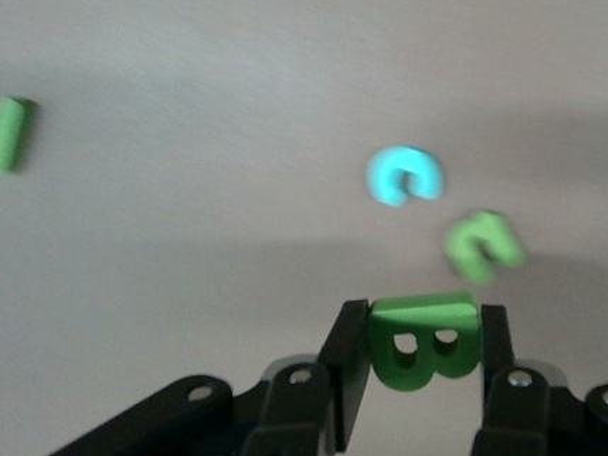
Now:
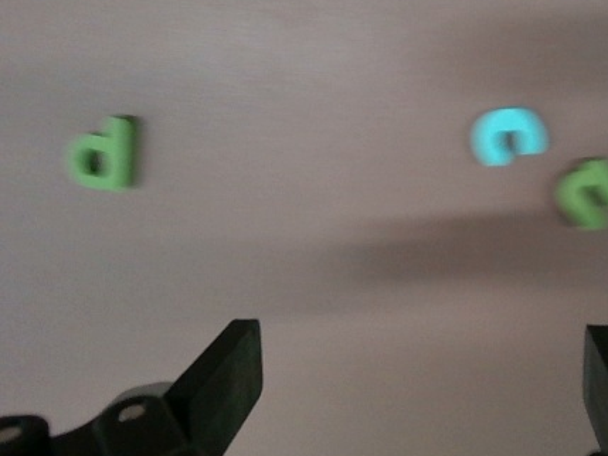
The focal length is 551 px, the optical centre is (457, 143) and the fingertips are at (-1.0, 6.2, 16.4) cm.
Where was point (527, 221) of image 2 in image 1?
[414, 264]
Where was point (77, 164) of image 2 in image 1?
out of view
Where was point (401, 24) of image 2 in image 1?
[319, 51]
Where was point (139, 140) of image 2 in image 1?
[30, 126]
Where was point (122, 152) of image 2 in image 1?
[9, 135]
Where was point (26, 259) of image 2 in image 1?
out of view
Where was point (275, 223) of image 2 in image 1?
[156, 227]
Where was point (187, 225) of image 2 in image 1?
[63, 218]
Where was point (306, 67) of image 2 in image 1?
[217, 78]
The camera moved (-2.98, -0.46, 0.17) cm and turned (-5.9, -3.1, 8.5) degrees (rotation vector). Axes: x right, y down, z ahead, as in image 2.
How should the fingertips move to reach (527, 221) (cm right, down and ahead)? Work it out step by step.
Same point in image 1: (414, 264)
Lens distortion: small
With the camera's turn undone = (414, 264) rotated by (5.9, 3.1, -8.5) degrees = (458, 208)
Disparity in x = 458 - 527 = -69 px
Pixels from centre = 458 - 457 = 1 px
Depth = (focal length × move right - pixels from centre × move ahead) / disparity = (551 × (-2.98) - 1 × 0.17) / (-69) = (-1641.98 - 0.17) / (-69) = -1642.15 / (-69) = 23.8 cm
Right of the camera = (x - centre x) × depth / focal length = (527 - 457) × 23.8 / 551 = 3.0 cm
Down from the camera = (y - centre y) × depth / focal length = (221 - 143) × 23.8 / 551 = 3.4 cm
Offset = (right, down, depth) - fingertips = (3.0, 3.4, 23.8) - (-1.0, 6.2, 16.4) = (4.0, -2.8, 7.4) cm
Between the fingers? no
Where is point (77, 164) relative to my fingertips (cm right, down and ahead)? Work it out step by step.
Same point in image 1: out of view, so can't triangulate
Depth ≈ 23.2 cm
Right of the camera ≈ -16.2 cm
Down from the camera ≈ 0.9 cm
Offset = (right, down, depth) - fingertips = (-16.2, 0.9, 23.2) - (-1.0, 6.2, 16.4) = (-15.2, -5.3, 6.8) cm
Between the fingers? no
